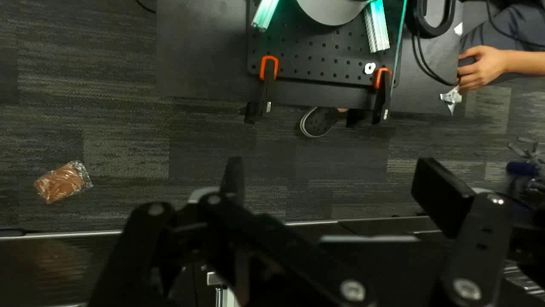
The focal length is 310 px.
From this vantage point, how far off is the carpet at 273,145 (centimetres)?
~143.0 centimetres
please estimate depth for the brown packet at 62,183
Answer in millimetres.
~1185 millimetres
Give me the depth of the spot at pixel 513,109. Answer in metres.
~1.891 metres
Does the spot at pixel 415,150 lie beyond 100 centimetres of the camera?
yes
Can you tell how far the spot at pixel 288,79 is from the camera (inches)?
~23.1 inches
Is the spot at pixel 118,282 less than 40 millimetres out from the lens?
no
